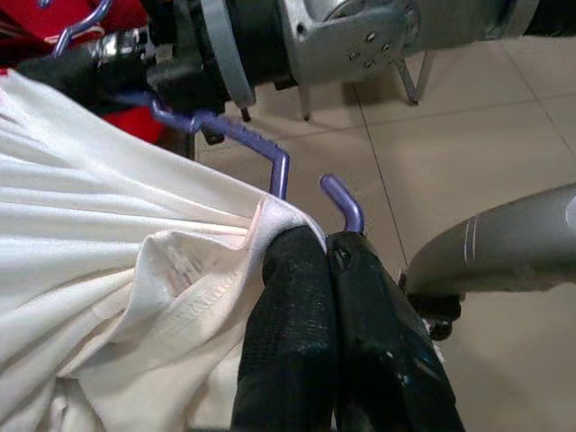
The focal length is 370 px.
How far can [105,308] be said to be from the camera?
11.5 cm

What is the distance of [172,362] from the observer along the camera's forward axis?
0.369 ft

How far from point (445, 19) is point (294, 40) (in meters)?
0.068

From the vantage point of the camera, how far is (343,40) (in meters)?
0.157

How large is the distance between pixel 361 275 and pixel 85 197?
10.5 centimetres

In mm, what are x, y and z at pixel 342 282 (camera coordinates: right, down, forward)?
(10, 12, 71)

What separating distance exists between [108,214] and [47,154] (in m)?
0.045

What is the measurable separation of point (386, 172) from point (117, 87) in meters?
0.934

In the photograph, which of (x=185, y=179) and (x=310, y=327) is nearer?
(x=310, y=327)

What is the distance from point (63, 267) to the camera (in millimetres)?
115

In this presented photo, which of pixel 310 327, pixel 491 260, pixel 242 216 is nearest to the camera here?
pixel 310 327

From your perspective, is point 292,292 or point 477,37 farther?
point 477,37

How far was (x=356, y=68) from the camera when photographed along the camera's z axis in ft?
0.558

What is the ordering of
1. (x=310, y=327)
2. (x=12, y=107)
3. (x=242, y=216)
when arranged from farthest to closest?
(x=12, y=107), (x=242, y=216), (x=310, y=327)

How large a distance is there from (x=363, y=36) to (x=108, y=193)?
12.2 centimetres

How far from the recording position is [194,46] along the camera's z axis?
0.524ft

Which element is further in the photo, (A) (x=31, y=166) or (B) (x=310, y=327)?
(A) (x=31, y=166)

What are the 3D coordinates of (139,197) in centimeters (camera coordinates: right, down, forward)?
(-5.3, -0.7, 12.7)

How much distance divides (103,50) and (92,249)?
0.109m

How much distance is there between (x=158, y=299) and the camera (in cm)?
10.8

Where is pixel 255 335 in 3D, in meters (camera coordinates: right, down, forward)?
(-0.006, 0.020, 0.061)

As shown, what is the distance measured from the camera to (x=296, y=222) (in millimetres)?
89

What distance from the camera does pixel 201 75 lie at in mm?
162
